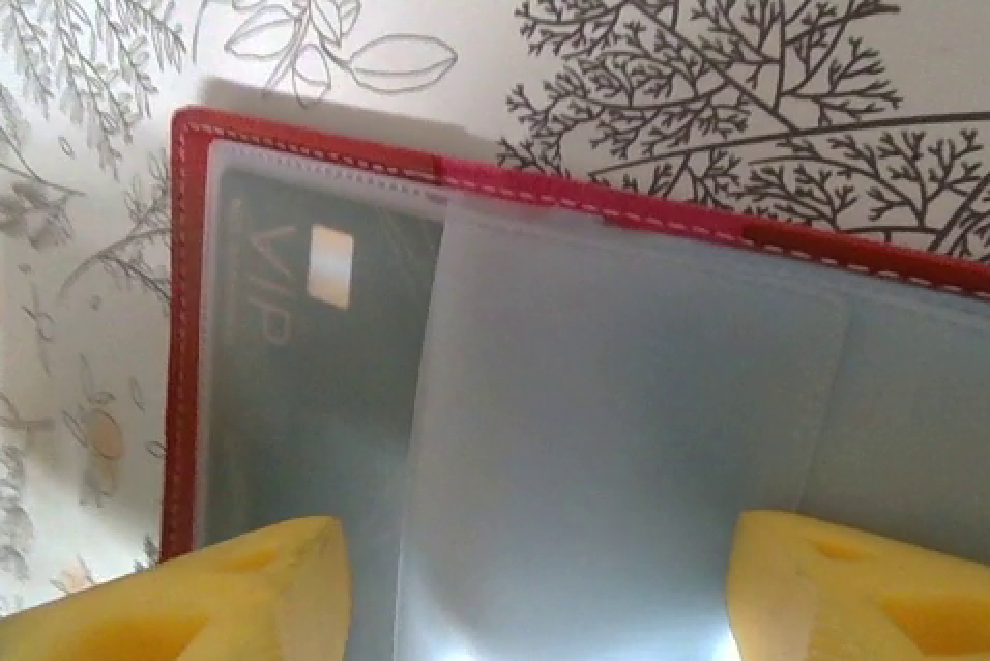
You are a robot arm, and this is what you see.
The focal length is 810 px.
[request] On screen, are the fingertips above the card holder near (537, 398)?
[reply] no
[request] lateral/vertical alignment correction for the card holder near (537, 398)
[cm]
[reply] 0.1 centimetres left, 1.1 centimetres up
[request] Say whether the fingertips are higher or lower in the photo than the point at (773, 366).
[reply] lower
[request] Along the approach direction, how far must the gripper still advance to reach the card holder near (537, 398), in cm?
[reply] 1.4 centimetres
